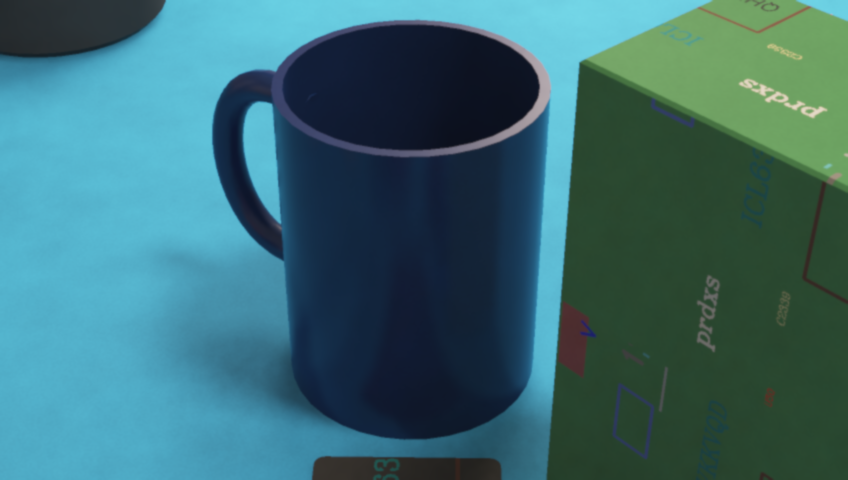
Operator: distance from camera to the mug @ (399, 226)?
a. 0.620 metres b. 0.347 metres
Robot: b
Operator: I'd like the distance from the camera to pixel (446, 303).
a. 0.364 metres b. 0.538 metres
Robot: a
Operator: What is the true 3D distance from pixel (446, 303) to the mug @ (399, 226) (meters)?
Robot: 0.029 metres
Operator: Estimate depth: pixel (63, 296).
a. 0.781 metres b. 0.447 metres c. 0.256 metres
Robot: b
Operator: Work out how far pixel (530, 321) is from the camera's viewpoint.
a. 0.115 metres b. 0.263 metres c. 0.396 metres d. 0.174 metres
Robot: c
